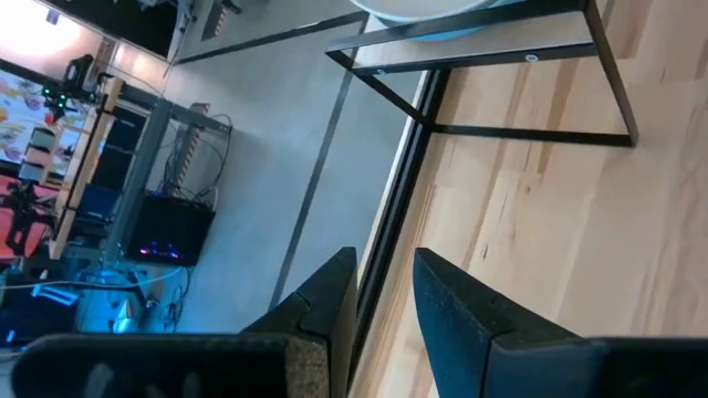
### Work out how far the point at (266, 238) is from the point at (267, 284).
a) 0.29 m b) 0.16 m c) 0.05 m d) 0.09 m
a) 0.29 m

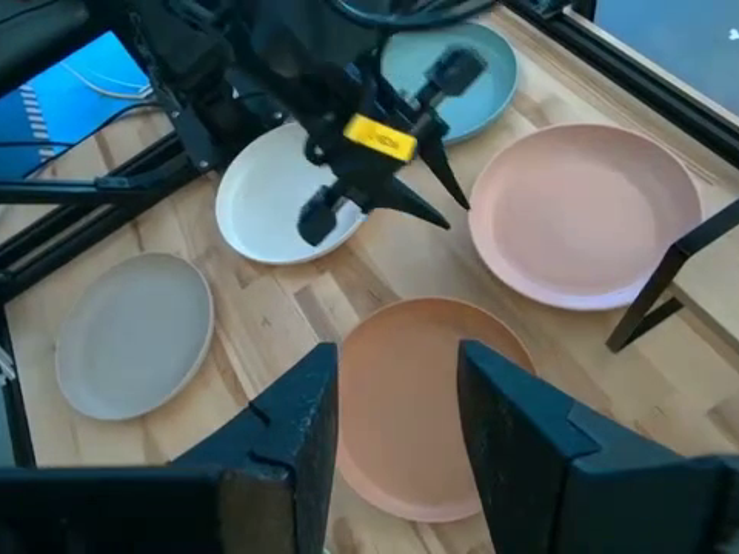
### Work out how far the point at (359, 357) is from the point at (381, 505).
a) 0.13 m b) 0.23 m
a) 0.13 m

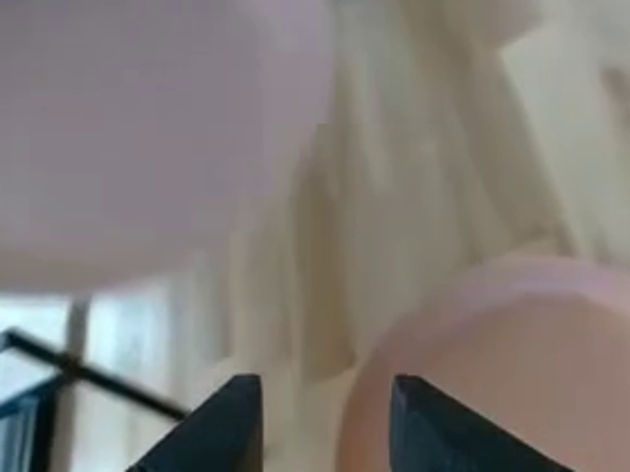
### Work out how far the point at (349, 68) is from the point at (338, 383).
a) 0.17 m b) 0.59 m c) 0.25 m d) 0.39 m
c) 0.25 m

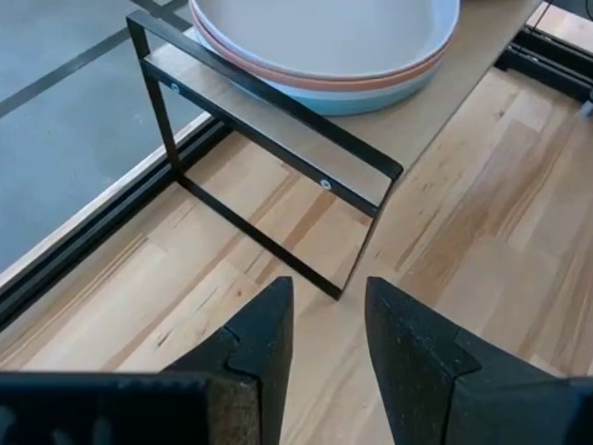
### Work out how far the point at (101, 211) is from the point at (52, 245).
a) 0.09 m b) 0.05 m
b) 0.05 m

